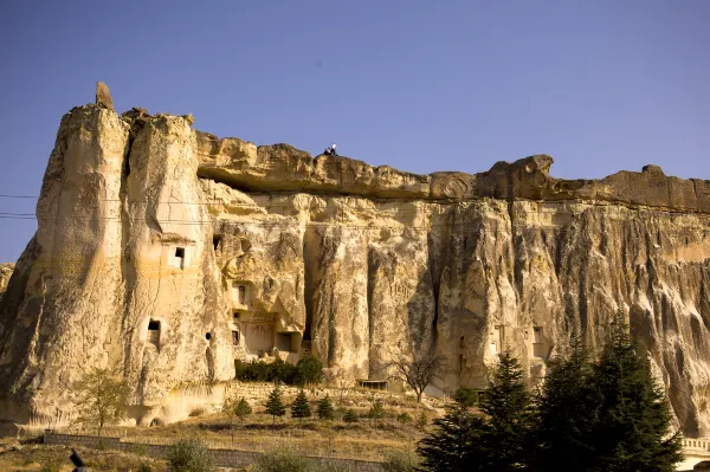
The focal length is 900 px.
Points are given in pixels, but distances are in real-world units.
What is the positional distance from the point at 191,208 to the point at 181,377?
7.27m

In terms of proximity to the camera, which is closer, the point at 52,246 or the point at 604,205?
the point at 52,246

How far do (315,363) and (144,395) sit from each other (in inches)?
376

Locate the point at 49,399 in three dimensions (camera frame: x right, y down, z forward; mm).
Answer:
(-11114, 5933, 32812)

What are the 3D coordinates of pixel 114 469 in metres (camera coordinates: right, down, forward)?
(-6.99, 6.77, 26.22)

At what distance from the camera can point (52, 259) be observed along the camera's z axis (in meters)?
35.7

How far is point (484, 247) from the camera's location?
154 feet

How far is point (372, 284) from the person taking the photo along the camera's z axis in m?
46.2

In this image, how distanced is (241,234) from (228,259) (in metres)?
1.58

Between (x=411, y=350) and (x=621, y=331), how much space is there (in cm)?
2339

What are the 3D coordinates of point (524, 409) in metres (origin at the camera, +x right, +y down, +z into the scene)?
(4.44, 4.54, 23.59)

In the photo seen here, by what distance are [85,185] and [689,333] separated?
107 ft

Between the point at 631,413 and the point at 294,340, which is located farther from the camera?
the point at 294,340

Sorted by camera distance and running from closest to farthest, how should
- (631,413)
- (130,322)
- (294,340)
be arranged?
(631,413) → (130,322) → (294,340)

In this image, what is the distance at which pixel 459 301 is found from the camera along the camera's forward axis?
151ft

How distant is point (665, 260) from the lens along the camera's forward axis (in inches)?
2012

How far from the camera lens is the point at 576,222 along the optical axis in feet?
162

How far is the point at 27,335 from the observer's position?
1359 inches

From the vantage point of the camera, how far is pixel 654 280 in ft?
163

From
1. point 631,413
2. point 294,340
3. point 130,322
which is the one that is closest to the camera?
point 631,413

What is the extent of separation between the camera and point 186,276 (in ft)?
122

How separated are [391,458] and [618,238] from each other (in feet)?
90.6

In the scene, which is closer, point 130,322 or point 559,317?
point 130,322
